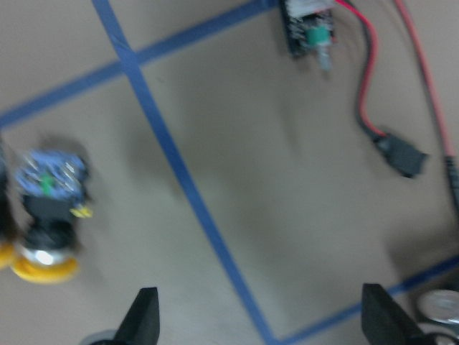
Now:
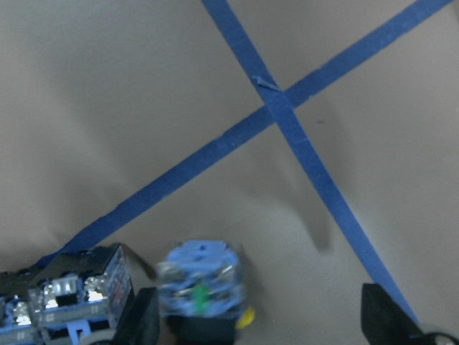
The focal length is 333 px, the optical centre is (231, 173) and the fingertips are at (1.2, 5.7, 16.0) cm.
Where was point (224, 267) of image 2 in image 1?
[68, 164]
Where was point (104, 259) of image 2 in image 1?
out of view
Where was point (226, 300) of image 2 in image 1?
[67, 189]
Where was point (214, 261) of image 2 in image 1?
[62, 159]
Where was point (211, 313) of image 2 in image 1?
[55, 197]
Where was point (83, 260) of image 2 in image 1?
out of view
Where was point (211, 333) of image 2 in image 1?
[54, 212]
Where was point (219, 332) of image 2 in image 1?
[59, 212]
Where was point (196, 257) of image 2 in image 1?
[50, 154]
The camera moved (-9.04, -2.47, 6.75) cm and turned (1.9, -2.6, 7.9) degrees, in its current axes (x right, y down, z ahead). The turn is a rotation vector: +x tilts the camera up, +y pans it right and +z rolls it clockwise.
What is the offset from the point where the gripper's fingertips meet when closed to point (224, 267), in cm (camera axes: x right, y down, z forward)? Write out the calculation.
Same point in image 1: (68, 164)
Lens distortion: small
With the camera's turn undone = (68, 164) rotated by (-1.9, 2.6, -7.9) degrees = (87, 196)
Parallax in x = 87 - 224 = -137 px
Pixels from centre = 87 - 231 = -144 px
Depth = (focal length * move right - pixels from centre * move ahead) / parallax = (333 * (-9.04) - (-144) * 6.75) / (-137) = (-3010.32 - (-972)) / (-137) = -2038.32 / (-137) = 14.9 cm
Right of the camera = (x - centre x) * depth / focal length = (224 - 231) * 14.9 / 333 = -0.3 cm
Down from the camera = (y - centre y) * depth / focal length = (267 - 173) * 14.9 / 333 = 4.2 cm
From the fingertips = (right, down, depth) - fingertips = (-0.3, 4.2, 14.9) - (1.2, 5.7, 16.0) = (-1.5, -1.5, -1.1) cm
Between the fingers? maybe
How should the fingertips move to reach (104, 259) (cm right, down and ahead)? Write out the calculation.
Same point in image 1: out of view, so can't triangulate
Depth by eye ≈ 14.3 cm
Right of the camera = (x - centre x) * depth / focal length = (104 - 231) * 14.3 / 333 = -5.5 cm
Down from the camera = (y - centre y) * depth / focal length = (259 - 173) * 14.3 / 333 = 3.7 cm
From the fingertips = (right, down, depth) - fingertips = (-5.5, 3.7, 14.3) - (1.2, 5.7, 16.0) = (-6.7, -2.0, -1.7) cm
Between the fingers? no
